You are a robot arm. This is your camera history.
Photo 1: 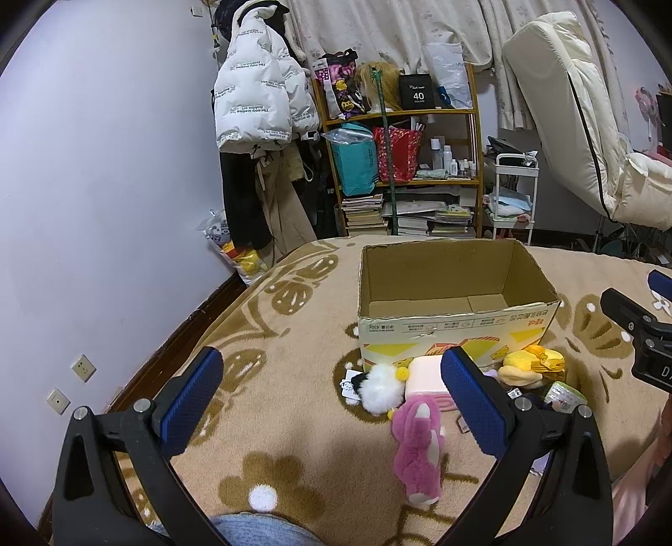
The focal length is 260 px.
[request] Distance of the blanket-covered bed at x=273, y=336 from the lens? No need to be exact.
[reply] Depth: 42 centimetres.
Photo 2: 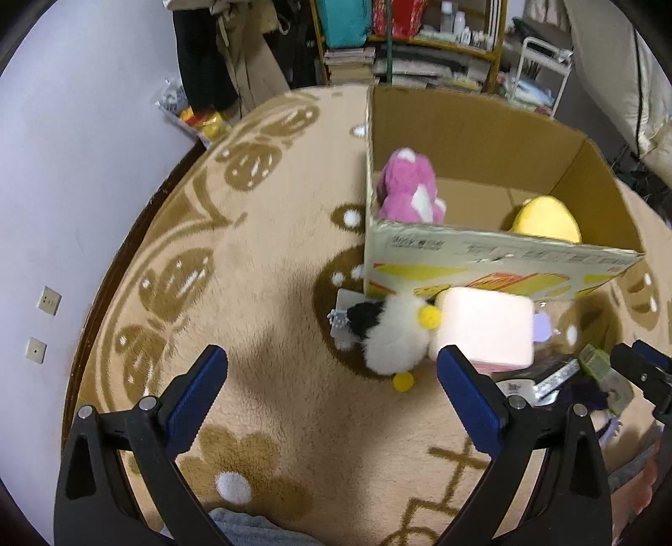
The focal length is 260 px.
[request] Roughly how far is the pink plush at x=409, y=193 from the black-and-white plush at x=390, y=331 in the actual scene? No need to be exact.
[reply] Just about 10 centimetres.
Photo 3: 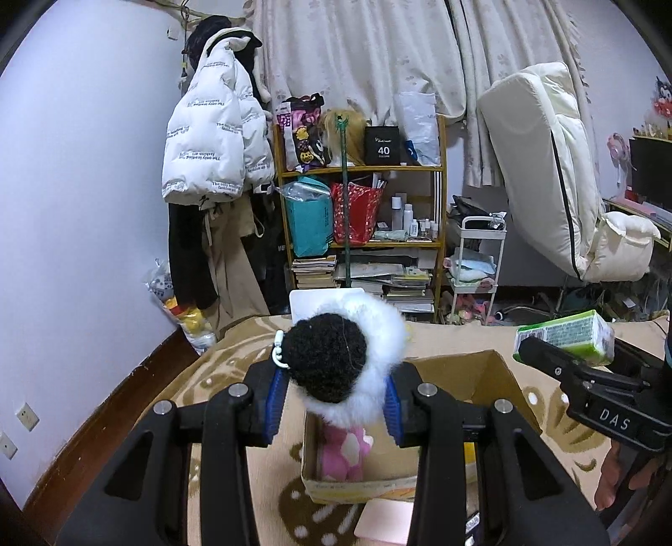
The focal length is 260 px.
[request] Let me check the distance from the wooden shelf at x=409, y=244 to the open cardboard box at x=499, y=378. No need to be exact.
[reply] Roughly 85 centimetres in a straight line.
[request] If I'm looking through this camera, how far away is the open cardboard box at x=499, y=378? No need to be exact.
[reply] The camera is 26 centimetres from the open cardboard box at x=499, y=378.
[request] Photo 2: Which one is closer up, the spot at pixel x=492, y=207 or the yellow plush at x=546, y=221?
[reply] the yellow plush at x=546, y=221
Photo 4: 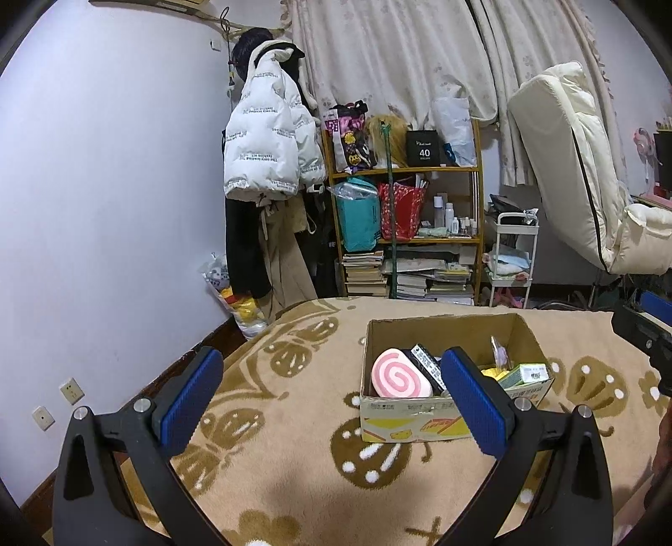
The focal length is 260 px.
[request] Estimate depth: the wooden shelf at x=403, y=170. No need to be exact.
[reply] Looks like 103 centimetres.
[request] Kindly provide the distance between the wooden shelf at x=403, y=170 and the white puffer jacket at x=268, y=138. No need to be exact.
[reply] Best guess: 57 centimetres.
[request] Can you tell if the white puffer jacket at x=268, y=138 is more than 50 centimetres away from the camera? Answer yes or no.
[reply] yes
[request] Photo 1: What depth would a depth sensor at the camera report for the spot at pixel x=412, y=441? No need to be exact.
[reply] The camera is 19 centimetres from the spot at pixel x=412, y=441.
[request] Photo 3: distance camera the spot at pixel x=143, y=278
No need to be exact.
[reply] 93 centimetres from the camera.
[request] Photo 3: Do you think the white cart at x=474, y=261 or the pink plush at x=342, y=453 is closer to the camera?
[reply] The closer one is the pink plush.
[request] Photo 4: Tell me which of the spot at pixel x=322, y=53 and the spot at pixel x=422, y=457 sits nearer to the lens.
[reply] The spot at pixel x=422, y=457 is nearer.
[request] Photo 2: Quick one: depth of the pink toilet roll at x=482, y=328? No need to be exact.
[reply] About 15 centimetres.
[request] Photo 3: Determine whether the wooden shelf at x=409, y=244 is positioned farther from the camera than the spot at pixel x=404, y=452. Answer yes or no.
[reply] yes
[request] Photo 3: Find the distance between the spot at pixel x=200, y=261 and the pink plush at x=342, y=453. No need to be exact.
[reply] I get 95 centimetres.
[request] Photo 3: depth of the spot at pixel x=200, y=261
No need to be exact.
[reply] It's 96 centimetres away.
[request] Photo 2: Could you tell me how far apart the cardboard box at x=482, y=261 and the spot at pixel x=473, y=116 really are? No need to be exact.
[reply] Close to 14 centimetres.
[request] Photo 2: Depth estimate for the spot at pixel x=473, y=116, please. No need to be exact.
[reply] It's about 17 centimetres away.
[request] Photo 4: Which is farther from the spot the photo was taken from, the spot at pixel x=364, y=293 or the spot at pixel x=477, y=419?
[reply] The spot at pixel x=364, y=293, by depth.
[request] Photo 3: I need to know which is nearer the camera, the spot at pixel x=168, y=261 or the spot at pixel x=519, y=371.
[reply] Pretty sure it's the spot at pixel x=519, y=371.
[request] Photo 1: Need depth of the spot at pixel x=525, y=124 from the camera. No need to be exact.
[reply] I'd say 79 centimetres.
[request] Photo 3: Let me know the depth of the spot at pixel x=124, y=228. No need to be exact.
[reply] Around 82 centimetres.
